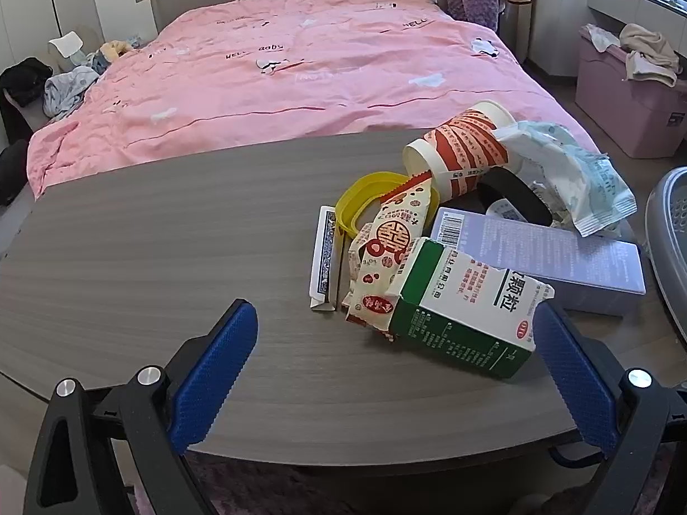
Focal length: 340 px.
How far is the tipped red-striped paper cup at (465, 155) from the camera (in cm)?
26.7
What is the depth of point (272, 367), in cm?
18.6
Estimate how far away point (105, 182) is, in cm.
33.2
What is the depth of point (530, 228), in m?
0.218
